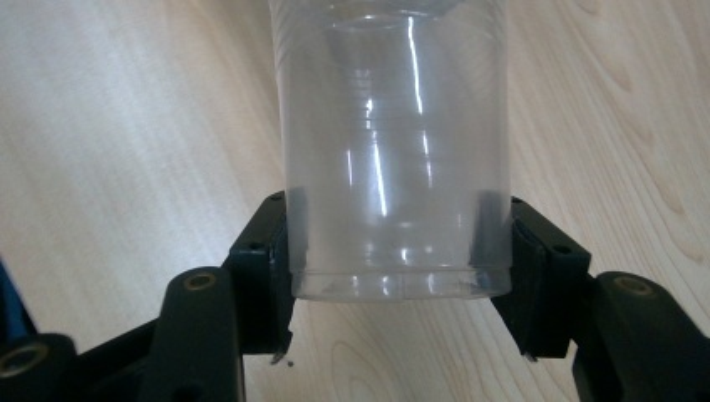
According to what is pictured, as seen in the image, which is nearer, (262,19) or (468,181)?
(468,181)

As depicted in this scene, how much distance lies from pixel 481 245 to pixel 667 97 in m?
0.234

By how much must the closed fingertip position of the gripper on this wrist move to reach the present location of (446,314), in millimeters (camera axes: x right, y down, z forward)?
(43, 57, 91)

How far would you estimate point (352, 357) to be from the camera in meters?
0.196

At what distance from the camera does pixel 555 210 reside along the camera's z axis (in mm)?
213

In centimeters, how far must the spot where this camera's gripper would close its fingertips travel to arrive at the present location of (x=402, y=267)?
3.8

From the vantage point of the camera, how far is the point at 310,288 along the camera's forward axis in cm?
7.8

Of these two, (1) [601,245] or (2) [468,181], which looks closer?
(2) [468,181]

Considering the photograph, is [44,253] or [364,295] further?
[44,253]

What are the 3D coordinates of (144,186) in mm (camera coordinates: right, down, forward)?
(-106, -7, 183)

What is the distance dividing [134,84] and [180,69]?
0.023 meters

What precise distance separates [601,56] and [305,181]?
0.228 metres

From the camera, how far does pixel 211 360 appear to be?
0.162ft

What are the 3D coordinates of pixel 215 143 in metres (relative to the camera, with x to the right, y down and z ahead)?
(-0.072, -0.030, 0.187)

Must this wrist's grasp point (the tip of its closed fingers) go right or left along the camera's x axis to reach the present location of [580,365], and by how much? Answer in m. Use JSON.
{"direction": "right", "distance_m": 0.034}

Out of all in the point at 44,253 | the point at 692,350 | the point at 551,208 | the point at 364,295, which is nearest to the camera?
the point at 692,350

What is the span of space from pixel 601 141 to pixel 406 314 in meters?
0.157

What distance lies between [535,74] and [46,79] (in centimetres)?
26.0

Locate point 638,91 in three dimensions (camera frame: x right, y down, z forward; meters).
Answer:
(0.175, -0.067, 0.222)

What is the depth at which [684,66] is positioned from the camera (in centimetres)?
22.6

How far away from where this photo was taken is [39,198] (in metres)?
0.177

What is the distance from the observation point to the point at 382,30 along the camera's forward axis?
0.073m

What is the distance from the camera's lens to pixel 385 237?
0.245ft

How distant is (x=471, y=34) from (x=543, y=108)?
16.4 centimetres

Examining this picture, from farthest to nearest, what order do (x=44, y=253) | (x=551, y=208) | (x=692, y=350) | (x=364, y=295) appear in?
(x=551, y=208), (x=44, y=253), (x=364, y=295), (x=692, y=350)

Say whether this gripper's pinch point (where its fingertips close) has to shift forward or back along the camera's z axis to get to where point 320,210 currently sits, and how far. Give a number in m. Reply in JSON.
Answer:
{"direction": "back", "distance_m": 0.035}

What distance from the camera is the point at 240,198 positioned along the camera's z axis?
18.9 centimetres
